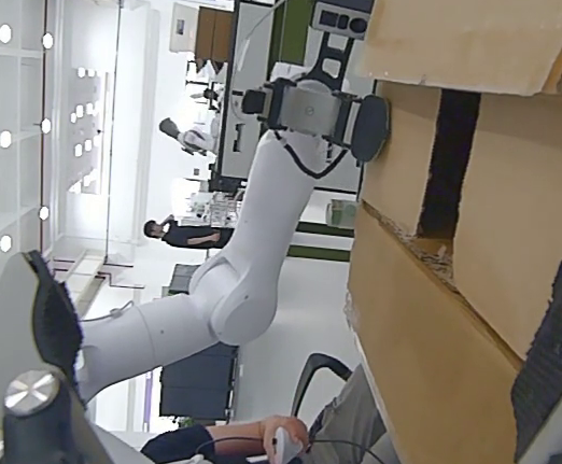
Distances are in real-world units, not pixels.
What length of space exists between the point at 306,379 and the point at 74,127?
23.167ft

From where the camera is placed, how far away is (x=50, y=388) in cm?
8.3

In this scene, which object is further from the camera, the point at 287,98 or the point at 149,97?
the point at 149,97

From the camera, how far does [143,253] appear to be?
734.2 cm

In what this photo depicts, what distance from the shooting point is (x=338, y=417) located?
1.102 metres

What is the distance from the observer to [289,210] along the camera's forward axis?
675mm

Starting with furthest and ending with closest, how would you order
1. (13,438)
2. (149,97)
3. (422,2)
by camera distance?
(149,97) → (422,2) → (13,438)

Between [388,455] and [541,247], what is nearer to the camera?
[541,247]

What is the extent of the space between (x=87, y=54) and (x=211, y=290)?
743.6cm

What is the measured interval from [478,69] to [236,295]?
20.40 inches

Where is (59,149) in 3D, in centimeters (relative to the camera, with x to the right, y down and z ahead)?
(-317.7, -117.3, 750.8)

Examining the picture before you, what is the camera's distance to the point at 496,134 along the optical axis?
0.853 ft

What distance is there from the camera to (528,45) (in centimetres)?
20.4

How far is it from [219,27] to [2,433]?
6.973 ft

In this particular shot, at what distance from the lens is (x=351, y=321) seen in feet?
1.577

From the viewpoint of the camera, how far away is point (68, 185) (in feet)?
24.791

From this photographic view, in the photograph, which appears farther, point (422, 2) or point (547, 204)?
point (422, 2)

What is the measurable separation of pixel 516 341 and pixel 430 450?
113 millimetres

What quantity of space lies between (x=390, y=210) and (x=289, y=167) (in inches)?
9.49

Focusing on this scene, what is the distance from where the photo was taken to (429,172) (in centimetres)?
35.8

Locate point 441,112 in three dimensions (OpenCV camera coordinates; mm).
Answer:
(110, -83, 347)

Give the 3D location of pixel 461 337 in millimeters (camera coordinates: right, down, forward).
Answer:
(98, 59, 274)

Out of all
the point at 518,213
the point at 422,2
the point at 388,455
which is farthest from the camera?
the point at 388,455
